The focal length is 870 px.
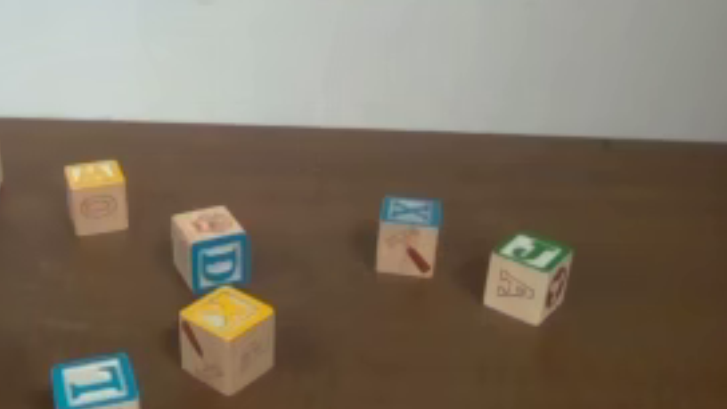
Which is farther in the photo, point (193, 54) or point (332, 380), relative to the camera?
point (193, 54)

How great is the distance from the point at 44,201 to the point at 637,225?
35.6 cm

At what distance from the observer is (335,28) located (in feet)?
1.966

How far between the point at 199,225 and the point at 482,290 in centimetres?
14.9

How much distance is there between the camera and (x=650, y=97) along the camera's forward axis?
63.4cm

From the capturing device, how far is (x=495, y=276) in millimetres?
435

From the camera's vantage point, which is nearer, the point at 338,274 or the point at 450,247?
the point at 338,274

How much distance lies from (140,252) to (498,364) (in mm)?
199

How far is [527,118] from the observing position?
639 millimetres

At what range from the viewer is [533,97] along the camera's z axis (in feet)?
2.069

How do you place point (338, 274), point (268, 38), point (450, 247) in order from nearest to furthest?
point (338, 274), point (450, 247), point (268, 38)

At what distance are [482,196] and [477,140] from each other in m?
0.087

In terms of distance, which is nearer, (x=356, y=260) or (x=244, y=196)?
(x=356, y=260)

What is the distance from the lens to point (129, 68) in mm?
607

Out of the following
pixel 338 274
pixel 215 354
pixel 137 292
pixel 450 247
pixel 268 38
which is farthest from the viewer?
pixel 268 38

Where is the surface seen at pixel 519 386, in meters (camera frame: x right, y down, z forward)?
(0.068, 0.080, 0.389)

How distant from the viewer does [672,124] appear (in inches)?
25.36

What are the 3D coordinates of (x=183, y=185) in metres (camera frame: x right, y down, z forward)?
(-0.115, -0.012, 0.541)

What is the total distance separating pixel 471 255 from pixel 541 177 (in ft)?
0.387

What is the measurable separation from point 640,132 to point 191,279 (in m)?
0.366

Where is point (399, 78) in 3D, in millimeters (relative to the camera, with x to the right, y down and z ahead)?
(23, -88, 620)

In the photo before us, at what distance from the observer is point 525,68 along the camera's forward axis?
61.9cm

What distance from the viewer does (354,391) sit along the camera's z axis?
0.378 metres
